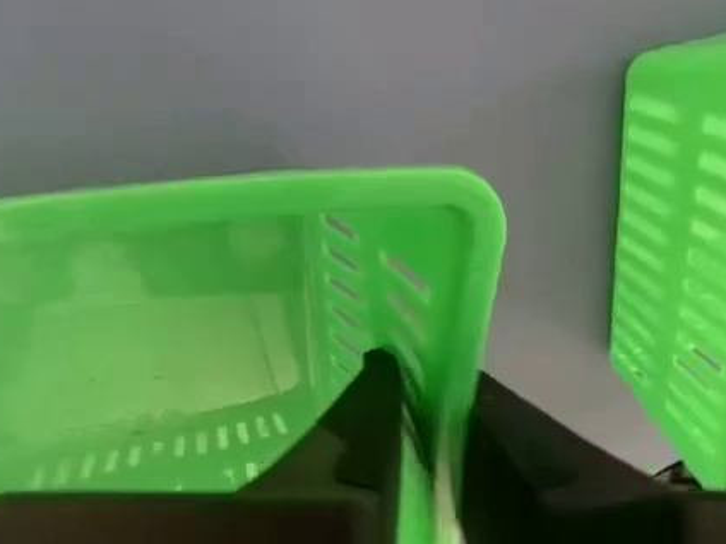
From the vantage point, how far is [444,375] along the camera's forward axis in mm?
80

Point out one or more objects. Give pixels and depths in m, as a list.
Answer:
- green basket [154, 313]: 0.121 m

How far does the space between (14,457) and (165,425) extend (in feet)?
0.11

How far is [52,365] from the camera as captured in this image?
0.12 metres

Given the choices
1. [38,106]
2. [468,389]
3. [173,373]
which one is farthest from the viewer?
[173,373]

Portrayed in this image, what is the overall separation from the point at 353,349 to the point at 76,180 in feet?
0.22

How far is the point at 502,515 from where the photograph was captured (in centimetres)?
6.5

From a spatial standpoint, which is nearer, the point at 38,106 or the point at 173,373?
the point at 38,106

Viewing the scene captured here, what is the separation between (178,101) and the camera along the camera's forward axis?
114mm

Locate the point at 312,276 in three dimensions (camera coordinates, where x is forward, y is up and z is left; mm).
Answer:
(126, -1, 11)

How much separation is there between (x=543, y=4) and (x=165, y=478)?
14.2cm

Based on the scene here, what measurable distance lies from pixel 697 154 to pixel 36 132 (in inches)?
5.18

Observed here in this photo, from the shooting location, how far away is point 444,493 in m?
0.08

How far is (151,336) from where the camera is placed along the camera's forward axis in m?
0.12

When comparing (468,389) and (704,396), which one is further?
(704,396)

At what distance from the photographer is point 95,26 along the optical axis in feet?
0.34

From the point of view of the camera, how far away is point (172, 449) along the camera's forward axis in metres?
0.14

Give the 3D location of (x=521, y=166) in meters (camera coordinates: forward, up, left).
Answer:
(0.144, 0.027, -0.041)
